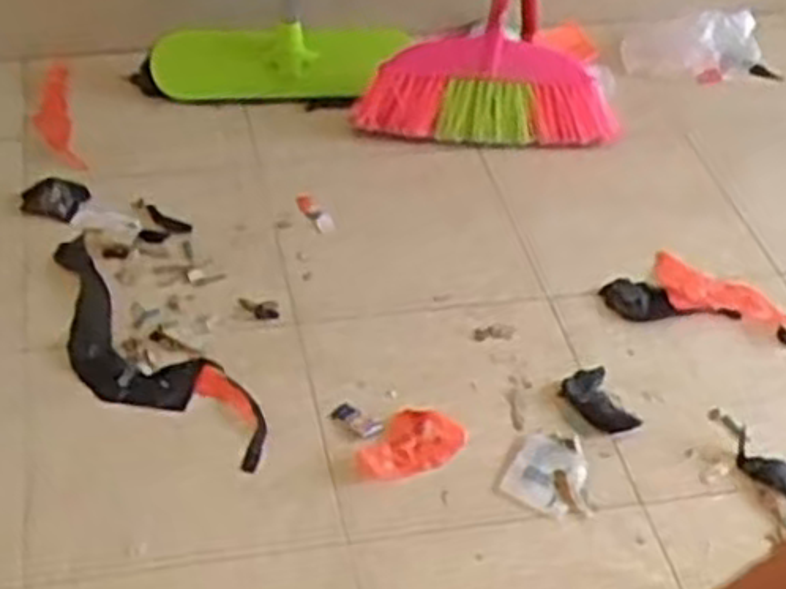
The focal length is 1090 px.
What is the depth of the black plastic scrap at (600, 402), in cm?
114.8
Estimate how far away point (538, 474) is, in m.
1.08
